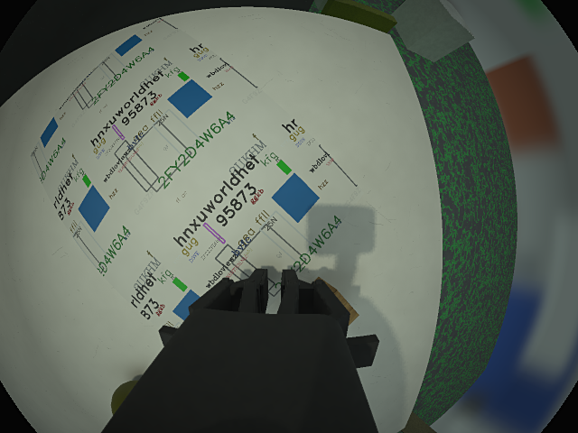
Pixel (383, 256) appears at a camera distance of nineteen centimetres.
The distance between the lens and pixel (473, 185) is one hundred forty-five centimetres.
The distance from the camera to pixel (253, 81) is fifteen centimetres.
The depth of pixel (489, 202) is one hundred fifty-eight centimetres.
